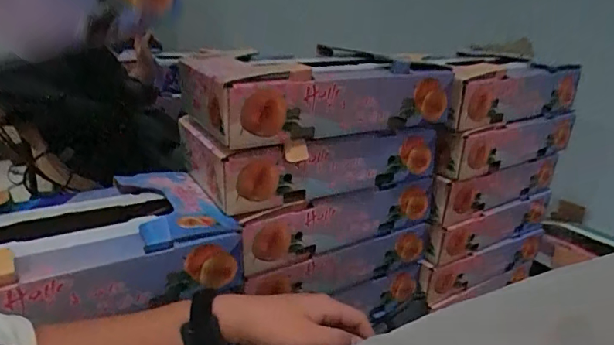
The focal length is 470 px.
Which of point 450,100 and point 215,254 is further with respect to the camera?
point 450,100

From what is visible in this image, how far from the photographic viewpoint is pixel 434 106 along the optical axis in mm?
790

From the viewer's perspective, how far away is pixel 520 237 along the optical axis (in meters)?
1.107

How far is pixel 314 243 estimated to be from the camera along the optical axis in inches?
30.98

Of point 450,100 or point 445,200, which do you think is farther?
point 445,200

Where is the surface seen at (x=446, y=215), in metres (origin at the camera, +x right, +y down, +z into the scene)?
(0.276, 0.085, 0.933)

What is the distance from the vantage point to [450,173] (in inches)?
35.15

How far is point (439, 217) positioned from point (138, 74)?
3.936 feet

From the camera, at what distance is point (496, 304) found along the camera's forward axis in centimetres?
39.8

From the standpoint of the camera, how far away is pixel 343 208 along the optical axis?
2.643ft

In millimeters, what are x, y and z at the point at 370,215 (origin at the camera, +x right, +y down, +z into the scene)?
(114, 77, 843)

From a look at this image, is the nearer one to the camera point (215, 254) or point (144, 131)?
point (215, 254)

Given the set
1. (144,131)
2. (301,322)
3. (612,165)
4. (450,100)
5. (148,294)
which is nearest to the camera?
(301,322)

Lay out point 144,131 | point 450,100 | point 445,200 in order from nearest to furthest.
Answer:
point 450,100
point 445,200
point 144,131

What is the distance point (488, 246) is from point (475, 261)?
48 mm

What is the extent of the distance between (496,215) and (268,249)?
1.815 feet

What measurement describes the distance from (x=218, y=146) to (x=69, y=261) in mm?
250

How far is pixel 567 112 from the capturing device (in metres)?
1.087

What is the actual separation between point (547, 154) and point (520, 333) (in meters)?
0.866

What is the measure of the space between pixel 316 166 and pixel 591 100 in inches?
36.72

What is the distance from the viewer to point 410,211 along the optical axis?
88.1 centimetres

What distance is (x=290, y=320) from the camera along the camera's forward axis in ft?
1.521

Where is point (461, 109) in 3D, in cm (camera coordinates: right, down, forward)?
(28.0, -11.5, 85.6)
